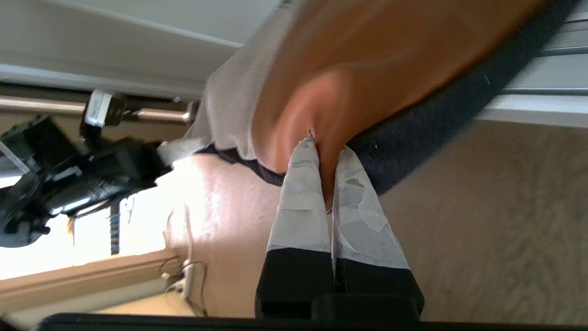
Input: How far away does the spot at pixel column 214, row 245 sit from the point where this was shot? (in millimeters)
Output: 1225 mm
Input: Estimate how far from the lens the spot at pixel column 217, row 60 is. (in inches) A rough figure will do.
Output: 25 in
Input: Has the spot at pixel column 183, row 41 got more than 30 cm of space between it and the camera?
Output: yes
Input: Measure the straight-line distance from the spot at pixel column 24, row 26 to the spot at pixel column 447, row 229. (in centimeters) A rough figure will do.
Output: 74 cm
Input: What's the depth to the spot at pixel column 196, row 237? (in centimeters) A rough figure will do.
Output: 139 cm
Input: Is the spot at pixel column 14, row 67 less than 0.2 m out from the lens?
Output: no
